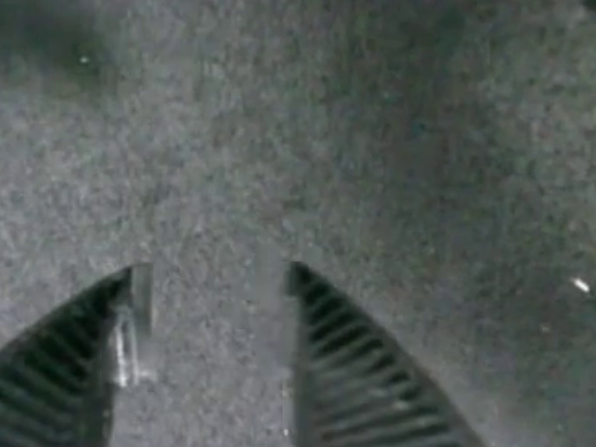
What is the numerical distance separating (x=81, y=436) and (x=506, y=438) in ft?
0.506

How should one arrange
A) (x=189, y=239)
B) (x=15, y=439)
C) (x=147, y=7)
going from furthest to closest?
1. (x=189, y=239)
2. (x=147, y=7)
3. (x=15, y=439)

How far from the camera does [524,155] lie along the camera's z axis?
0.557 ft

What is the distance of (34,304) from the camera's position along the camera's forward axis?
0.562 ft

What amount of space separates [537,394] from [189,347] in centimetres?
9.5

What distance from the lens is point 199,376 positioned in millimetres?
188

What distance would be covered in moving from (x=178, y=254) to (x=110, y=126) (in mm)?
36

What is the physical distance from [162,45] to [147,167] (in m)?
0.029

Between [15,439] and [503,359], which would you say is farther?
[503,359]

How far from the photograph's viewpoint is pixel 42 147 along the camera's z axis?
5.92 inches

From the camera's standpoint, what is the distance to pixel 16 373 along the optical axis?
0.318 feet

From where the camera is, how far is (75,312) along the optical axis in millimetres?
111

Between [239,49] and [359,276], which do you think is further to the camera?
[359,276]

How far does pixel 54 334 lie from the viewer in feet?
0.346

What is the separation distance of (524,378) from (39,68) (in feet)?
0.480

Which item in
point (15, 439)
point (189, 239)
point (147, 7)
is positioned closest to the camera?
point (15, 439)

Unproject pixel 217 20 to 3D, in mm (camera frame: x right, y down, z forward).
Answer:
(-16, -40, 141)

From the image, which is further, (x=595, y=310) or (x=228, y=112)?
(x=595, y=310)

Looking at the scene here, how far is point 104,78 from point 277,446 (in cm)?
11.5

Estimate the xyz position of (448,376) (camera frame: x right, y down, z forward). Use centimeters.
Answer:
(3.9, 4.0, 20.3)

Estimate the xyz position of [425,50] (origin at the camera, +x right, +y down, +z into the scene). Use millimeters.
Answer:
(26, -36, 153)

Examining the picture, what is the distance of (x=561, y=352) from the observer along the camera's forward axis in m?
0.202

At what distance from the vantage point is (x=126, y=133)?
5.95 inches
